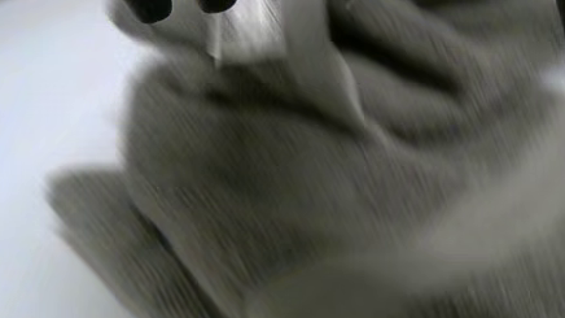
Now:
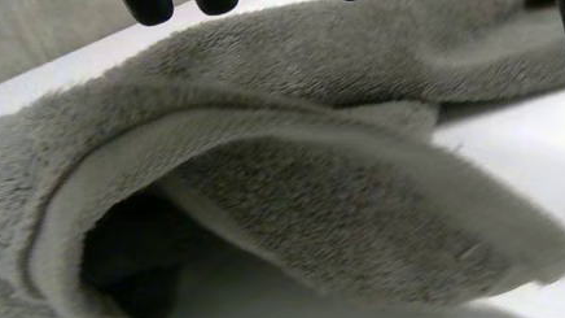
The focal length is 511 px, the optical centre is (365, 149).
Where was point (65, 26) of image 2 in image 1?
out of view
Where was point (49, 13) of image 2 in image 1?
out of view
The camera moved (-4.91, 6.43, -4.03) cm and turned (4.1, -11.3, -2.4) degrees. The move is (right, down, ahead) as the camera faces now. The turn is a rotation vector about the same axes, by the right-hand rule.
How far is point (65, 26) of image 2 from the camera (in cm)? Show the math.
Same point in image 1: out of view, so can't triangulate
Depth by eye ≈ 63.8 cm
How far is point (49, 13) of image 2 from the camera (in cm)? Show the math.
Same point in image 1: out of view, so can't triangulate
Depth by eye ≈ 62.2 cm
